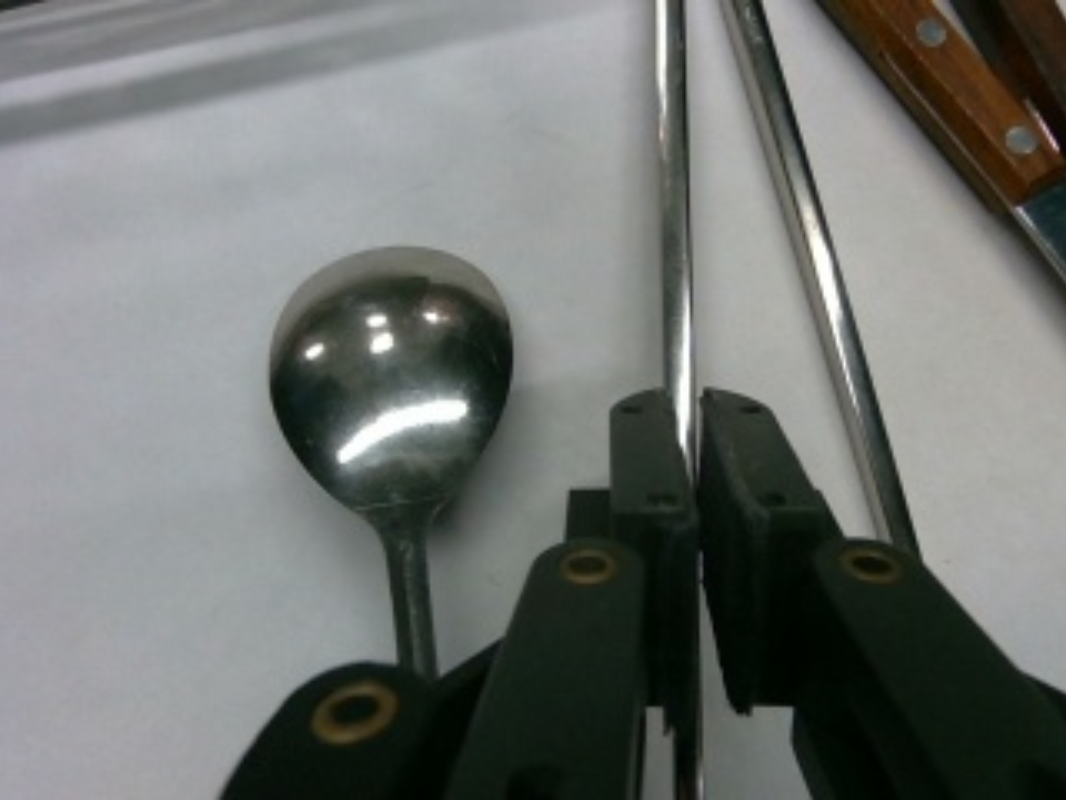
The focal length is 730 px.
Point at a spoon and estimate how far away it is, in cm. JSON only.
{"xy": [388, 378], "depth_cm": 10.8}
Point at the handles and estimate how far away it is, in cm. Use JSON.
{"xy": [1001, 115], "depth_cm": 13.5}
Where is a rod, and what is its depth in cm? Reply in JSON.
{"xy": [674, 201], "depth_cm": 13.6}
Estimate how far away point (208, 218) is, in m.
0.124
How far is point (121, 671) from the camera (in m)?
0.104
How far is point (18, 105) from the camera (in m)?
0.125
